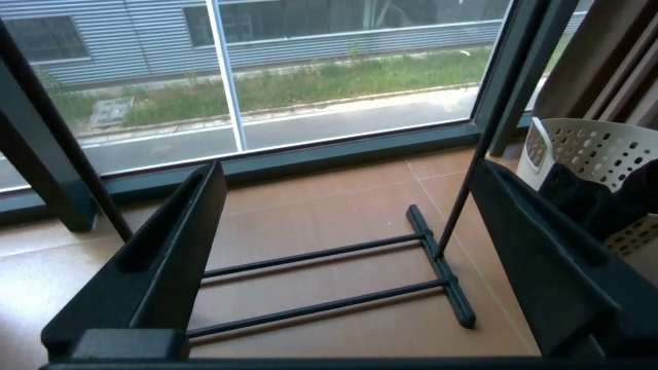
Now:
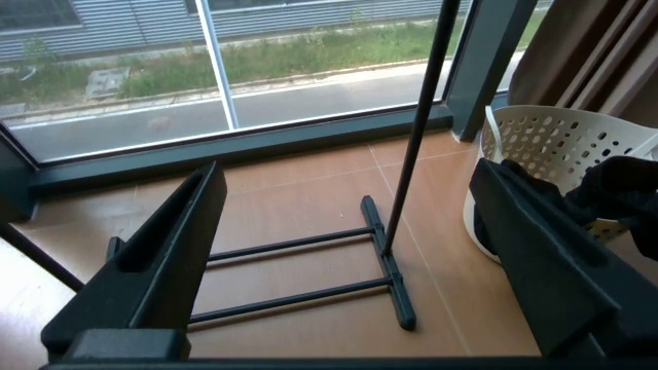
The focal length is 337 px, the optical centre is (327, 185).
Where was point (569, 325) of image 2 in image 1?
on the gripper
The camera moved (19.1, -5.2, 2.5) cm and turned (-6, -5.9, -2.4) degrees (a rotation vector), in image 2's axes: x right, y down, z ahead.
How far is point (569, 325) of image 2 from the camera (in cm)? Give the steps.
In image 1: it moves with the camera, so can't triangulate
Depth by eye ≈ 13.5 cm
